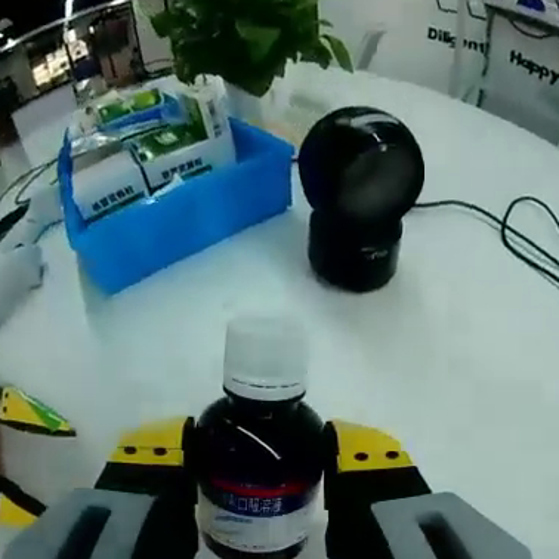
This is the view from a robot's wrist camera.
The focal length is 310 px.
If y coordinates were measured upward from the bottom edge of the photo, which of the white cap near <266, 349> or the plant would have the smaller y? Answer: the white cap
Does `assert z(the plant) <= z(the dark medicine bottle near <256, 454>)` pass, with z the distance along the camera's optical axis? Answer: no
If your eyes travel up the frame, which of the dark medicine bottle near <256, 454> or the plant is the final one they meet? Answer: the plant
